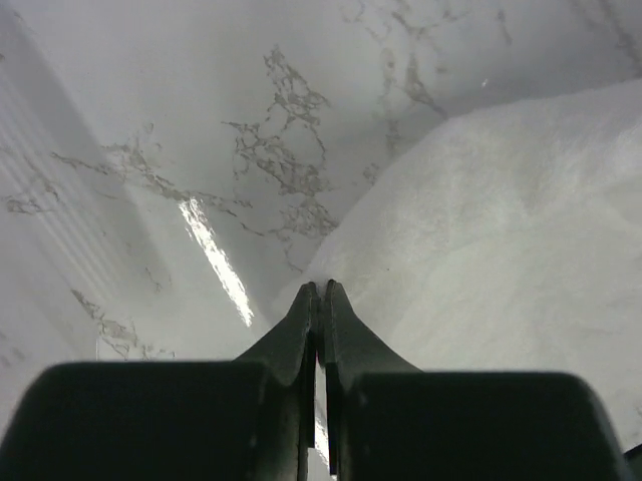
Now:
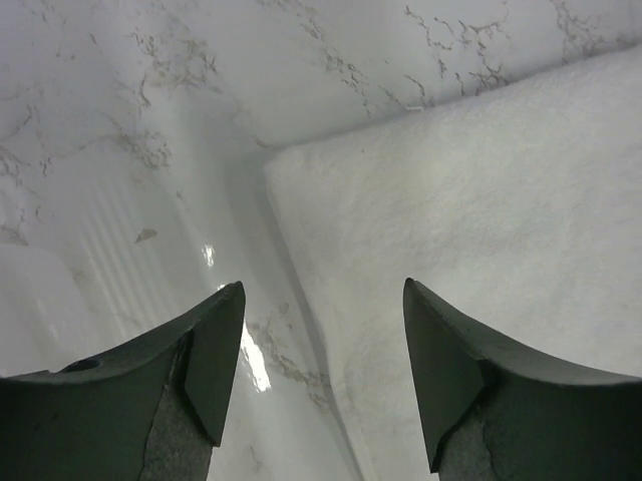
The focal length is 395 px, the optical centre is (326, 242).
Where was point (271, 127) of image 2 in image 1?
out of view
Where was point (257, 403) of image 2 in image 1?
[143, 225]
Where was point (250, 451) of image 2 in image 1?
[147, 273]
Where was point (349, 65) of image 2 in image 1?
out of view
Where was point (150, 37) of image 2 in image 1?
out of view
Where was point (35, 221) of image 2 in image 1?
out of view
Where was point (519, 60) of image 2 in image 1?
out of view
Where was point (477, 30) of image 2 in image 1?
out of view
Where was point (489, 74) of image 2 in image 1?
out of view
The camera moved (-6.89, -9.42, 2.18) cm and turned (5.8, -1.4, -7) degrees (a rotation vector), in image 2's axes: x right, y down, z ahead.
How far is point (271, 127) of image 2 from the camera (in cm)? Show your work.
Same point in image 1: out of view, so can't triangulate
Depth ≈ 20.2 cm
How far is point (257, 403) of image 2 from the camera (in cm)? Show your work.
Same point in image 1: (143, 225)
Lens distortion: small
Corrected for the turn = (143, 225) rotated by (-5.8, 1.4, 7) degrees = (156, 244)
Shift in y = 244 - 403 = -159 px
Pixels from centre = 244 - 242 = 2 px
Depth = (focal length * move down - pixels from centre * move ahead) / shift = (395 * (-9.42) - 2 * 2.18) / (-159) = (-3720.9 - 4.36) / (-159) = -3725.26 / (-159) = 23.4 cm
